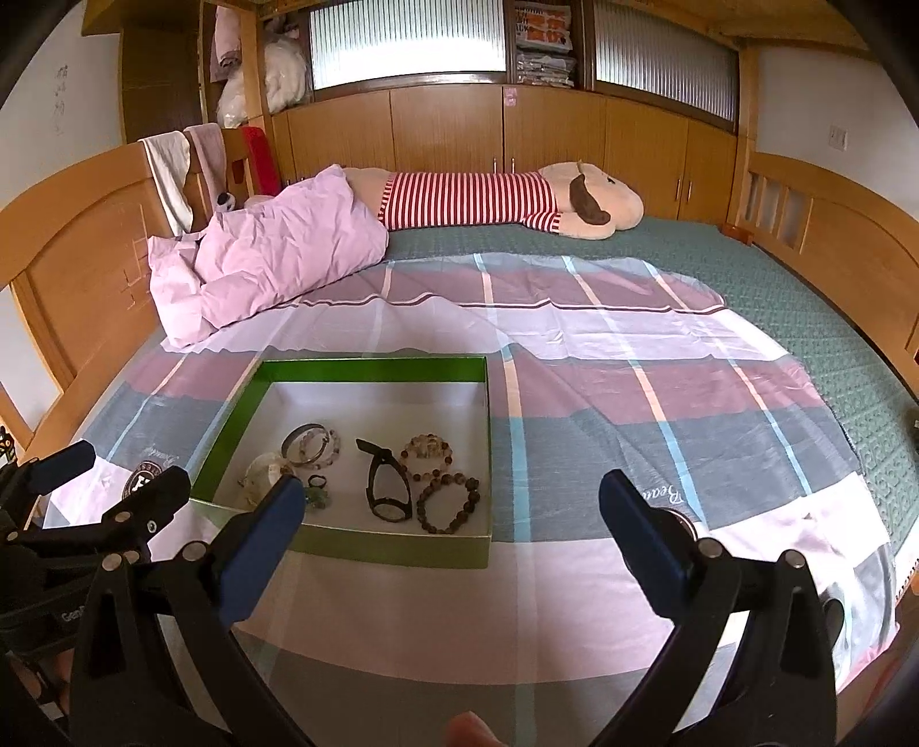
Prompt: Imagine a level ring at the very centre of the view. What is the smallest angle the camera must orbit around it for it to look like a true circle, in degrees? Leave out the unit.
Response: 50

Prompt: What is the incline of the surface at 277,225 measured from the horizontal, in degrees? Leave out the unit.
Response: 26

